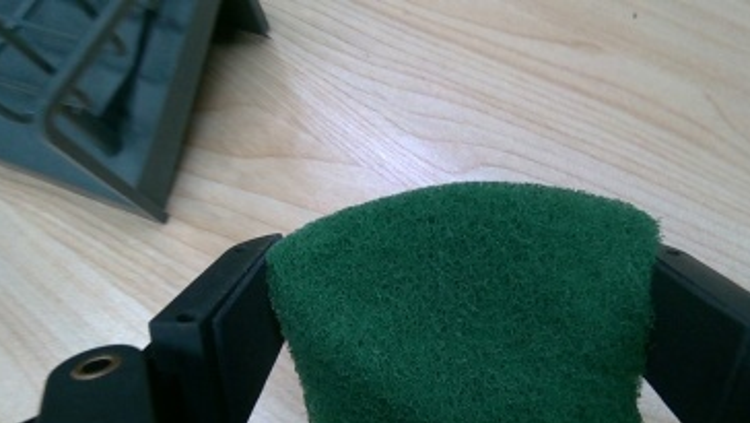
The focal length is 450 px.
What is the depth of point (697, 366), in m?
0.073
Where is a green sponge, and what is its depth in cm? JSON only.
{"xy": [460, 294], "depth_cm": 7.9}
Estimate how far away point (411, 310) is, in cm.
7.9
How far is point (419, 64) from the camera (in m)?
0.185
